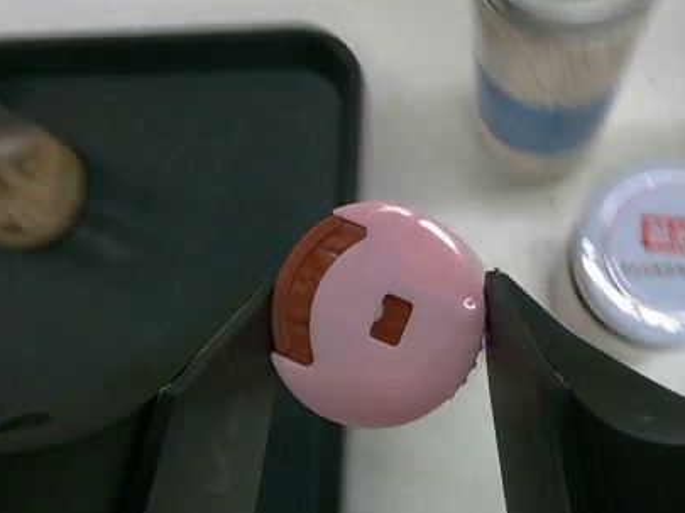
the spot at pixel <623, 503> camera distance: 5 cm
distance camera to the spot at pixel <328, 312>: 14 cm
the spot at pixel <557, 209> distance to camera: 31 cm
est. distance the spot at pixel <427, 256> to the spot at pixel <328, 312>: 2 cm
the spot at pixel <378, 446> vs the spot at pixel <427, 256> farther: the spot at pixel <378, 446>
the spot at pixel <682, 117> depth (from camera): 31 cm
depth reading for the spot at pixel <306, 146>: 34 cm
